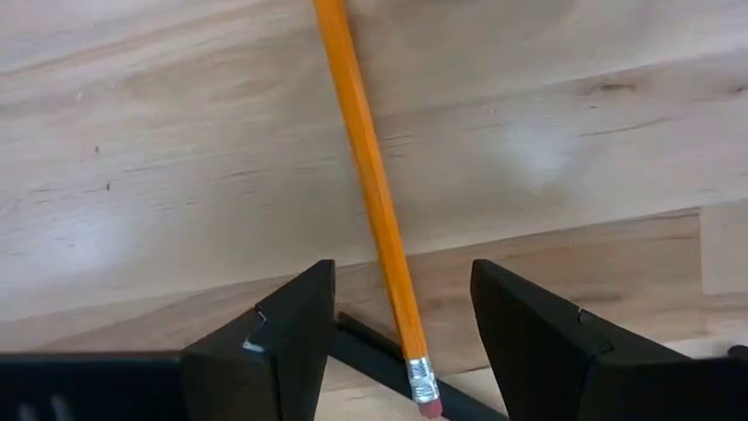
[request] Gripper aimed at the orange pencil at (364,152), within 2cm?
A. No
B. Yes
[reply] A.
[request] Operator question: how far should I jog the arm left/right and up/down to center on the black pen at (368,349)?
A. left 1cm, up 3cm
B. left 1cm, down 3cm
[reply] B.
[request] Let me know the depth of the orange pencil at (364,152).
A. 11cm
B. 19cm
[reply] A.
